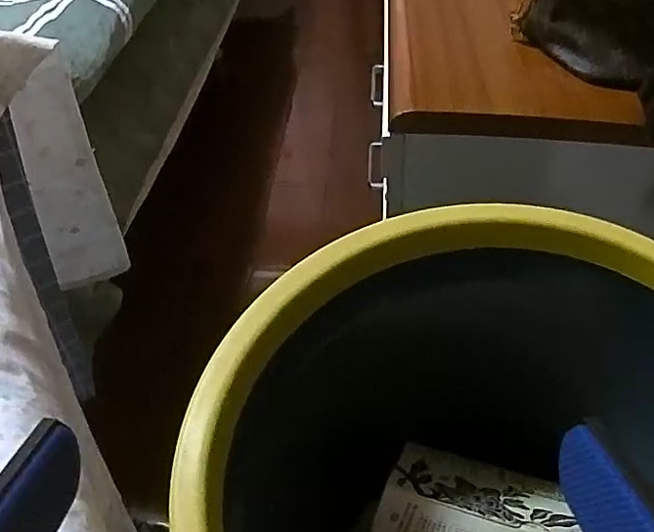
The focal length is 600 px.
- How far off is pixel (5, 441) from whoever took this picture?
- 141 millimeters
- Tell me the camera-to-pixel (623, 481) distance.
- 85 millimeters
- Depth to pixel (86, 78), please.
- 734 millimeters
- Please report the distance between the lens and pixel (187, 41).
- 1176 millimeters
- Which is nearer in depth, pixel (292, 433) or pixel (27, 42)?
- pixel (292, 433)
